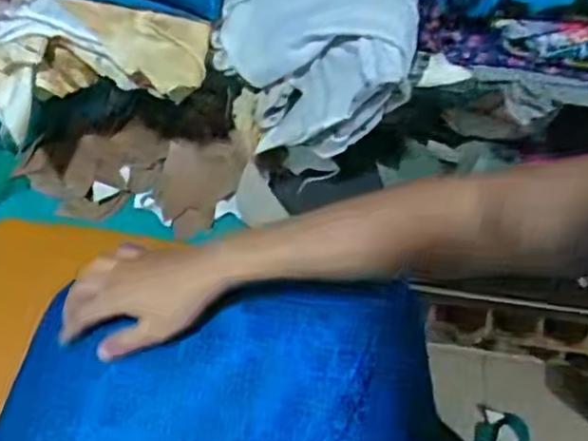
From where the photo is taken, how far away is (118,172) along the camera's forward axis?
87.4 centimetres

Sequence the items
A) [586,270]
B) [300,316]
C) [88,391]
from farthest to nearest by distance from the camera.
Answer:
[300,316]
[88,391]
[586,270]

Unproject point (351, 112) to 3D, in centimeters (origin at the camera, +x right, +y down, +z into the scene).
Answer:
(5.3, -10.2, 63.6)

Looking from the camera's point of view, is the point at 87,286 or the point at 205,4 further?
the point at 205,4

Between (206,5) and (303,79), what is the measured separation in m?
0.11

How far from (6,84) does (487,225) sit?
0.45 m

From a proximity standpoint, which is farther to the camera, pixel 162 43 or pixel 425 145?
pixel 425 145

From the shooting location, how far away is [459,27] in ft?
2.09

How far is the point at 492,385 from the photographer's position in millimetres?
1392

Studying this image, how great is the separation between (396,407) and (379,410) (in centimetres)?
1.6

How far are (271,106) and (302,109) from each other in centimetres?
3.1

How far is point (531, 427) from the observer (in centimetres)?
137.0

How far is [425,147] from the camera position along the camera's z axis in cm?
91.4

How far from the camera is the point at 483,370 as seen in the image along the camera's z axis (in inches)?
54.43

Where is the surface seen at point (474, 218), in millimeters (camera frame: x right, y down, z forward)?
(112, -2, 439)

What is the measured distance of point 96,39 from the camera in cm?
60.0

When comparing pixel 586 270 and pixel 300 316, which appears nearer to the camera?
pixel 586 270

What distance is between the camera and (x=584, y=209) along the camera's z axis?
16.47 inches

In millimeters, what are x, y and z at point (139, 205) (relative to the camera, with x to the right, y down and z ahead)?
(-201, -19, 848)

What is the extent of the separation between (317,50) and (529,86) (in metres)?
0.21

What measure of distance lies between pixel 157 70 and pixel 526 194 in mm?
342

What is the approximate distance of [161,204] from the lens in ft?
2.90

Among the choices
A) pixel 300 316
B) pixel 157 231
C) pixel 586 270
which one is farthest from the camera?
pixel 157 231
